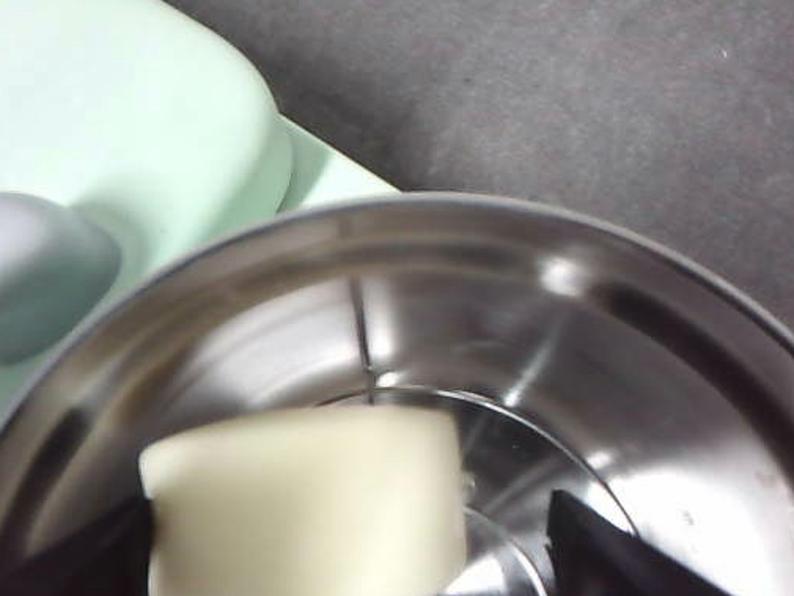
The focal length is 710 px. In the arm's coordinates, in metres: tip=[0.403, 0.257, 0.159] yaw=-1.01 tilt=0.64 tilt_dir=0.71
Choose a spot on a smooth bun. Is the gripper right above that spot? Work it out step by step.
Smooth bun: pixel (307, 540)
Where the gripper would land: (354, 517)
Error right in the picture ≈ -0.007 m
Error up in the picture ≈ -0.004 m
Picture right, in the arm's axes = (cos(yaw), sin(yaw)) = (cos(-1.01), sin(-1.01)) = (0.532, -0.847)
Picture up, in the arm's axes = (-sin(yaw), cos(yaw)) = (0.847, 0.532)
Move = error right · picture right + error up · picture up = -0.007 · (0.532, -0.847) + (-0.004) · (0.847, 0.532) = (-0.007, 0.004) m
New position = tip + move = (0.403, 0.257) + (-0.007, 0.004) = (0.396, 0.261) m
Distance to move = √((-0.007)² + 0.004²) = 0.008 m
Lined up (within 0.02 m)? 0.008 < 0.02, so yes
